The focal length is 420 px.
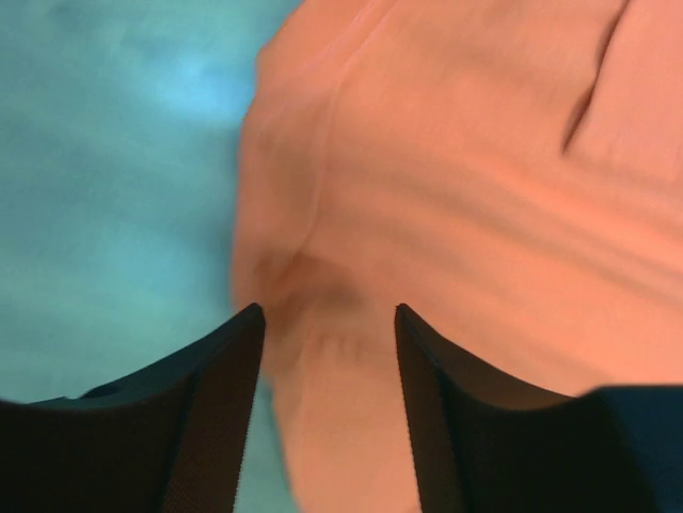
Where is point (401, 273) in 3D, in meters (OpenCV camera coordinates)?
(0.025, 0.005, 0.180)

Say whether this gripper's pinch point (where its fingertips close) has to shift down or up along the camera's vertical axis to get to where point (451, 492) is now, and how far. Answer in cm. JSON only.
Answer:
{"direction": "down", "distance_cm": 2.6}

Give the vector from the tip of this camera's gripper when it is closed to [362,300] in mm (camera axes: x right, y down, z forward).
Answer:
(13, 0, 30)

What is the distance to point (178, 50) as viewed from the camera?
0.154 metres

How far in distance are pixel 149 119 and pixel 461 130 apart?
0.122 metres

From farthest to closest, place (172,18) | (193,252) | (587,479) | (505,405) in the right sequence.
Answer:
(193,252) > (172,18) > (505,405) > (587,479)

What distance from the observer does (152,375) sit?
0.277 ft

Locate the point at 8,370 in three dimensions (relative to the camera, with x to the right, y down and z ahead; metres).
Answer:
(-0.143, 0.046, 0.175)

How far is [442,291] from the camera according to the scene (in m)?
0.187

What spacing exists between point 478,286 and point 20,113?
195mm

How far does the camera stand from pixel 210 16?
0.152m

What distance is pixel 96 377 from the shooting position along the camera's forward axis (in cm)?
18.2

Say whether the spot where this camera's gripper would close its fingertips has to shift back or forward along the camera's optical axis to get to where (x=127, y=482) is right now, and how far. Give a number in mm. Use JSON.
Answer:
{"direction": "back", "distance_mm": 88}

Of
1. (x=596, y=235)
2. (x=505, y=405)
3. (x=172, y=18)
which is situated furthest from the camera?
(x=596, y=235)

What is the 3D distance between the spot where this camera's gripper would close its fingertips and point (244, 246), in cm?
4.5

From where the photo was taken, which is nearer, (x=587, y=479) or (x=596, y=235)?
(x=587, y=479)

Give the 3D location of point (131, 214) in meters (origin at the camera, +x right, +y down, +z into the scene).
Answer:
(-0.085, -0.019, 0.166)

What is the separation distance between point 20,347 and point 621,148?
27.0 centimetres

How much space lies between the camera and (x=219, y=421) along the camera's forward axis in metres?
0.100

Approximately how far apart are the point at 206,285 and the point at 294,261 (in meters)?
0.041

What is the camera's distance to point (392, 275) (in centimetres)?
17.9

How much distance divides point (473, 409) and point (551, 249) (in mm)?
154

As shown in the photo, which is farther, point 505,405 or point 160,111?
point 160,111

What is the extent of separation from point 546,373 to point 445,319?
6.3 centimetres

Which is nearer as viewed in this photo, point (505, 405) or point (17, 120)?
point (505, 405)

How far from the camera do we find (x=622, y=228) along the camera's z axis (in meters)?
0.197

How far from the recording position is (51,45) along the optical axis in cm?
14.7
